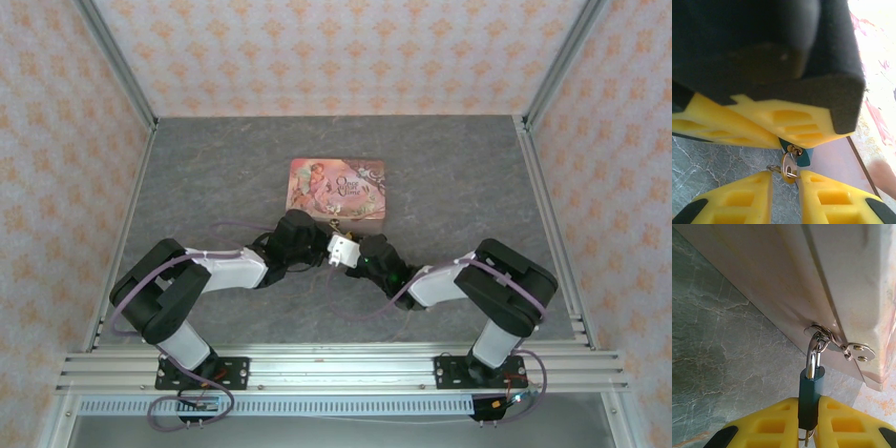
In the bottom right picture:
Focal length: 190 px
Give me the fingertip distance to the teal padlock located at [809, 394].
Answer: approx. 14 mm
